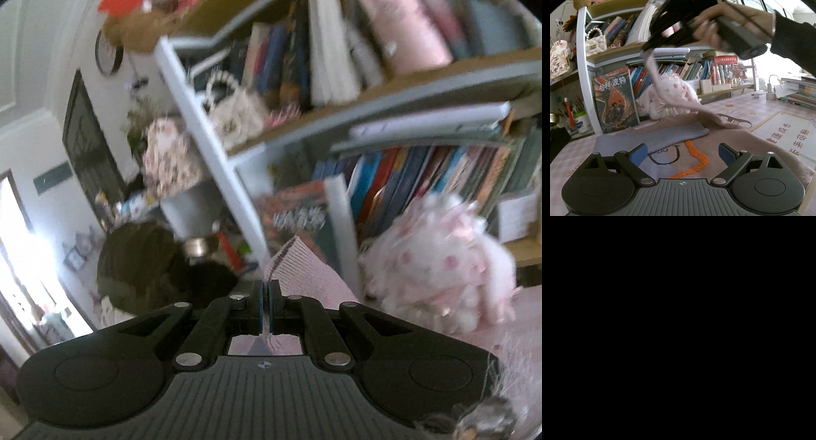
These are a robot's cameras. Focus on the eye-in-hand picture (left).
Point x=106, y=103 from the sleeve cuff at x=297, y=267, distance? I need it in centimetres. Number only.
156.8
Point x=236, y=192 from point x=414, y=259, distance? I need it in centimetres. Number only.
32.8
Point x=299, y=95 from point x=469, y=122, distance? I need it in centimetres. Number only.
27.4
Point x=233, y=306 from point x=418, y=53, distance? I need it in centimetres. Number only.
31.7
